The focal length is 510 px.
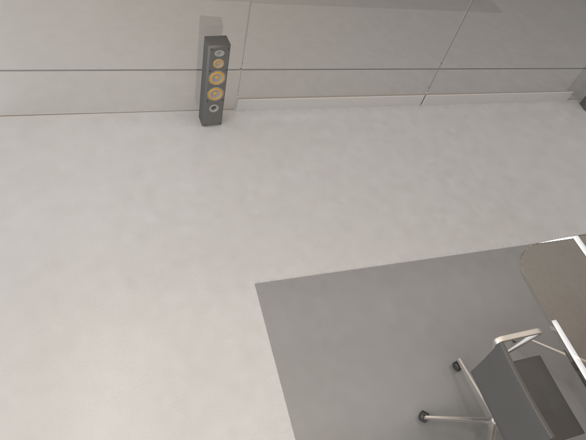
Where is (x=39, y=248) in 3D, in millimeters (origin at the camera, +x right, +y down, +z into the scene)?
(-1489, 166, 2978)

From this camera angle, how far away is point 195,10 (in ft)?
10.8

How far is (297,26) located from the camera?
3583mm

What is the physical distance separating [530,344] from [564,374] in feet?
0.84

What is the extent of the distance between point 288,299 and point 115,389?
1086mm

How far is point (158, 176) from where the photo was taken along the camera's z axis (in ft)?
11.4

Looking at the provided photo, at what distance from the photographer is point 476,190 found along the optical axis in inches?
159

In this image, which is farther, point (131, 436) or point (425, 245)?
point (425, 245)

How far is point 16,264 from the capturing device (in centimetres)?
289

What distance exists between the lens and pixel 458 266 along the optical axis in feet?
11.6

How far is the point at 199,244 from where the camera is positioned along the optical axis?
10.5 ft

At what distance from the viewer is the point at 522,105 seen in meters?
4.93

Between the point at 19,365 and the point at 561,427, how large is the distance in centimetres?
271

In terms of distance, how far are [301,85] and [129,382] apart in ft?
8.34

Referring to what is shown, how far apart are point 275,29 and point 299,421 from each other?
101 inches

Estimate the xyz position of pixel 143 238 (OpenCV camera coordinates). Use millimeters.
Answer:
(-932, 116, 3160)

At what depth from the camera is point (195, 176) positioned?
11.6 ft

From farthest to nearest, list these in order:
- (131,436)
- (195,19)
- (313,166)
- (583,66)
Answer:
(583,66)
(313,166)
(195,19)
(131,436)

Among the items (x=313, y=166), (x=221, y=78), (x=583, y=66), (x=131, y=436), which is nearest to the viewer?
(x=131, y=436)

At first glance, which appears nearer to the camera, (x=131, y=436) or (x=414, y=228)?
(x=131, y=436)

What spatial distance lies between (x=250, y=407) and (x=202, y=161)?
1.76m

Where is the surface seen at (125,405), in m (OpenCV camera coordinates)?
(-0.84, 0.93, 2.55)

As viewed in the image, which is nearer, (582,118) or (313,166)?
(313,166)
